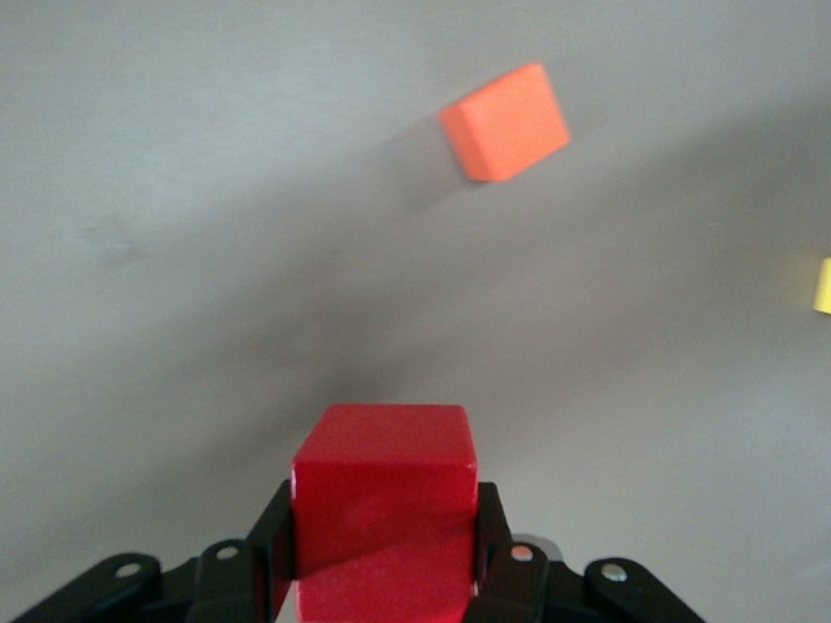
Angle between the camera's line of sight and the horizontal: 68°
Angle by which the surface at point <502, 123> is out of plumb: 88°
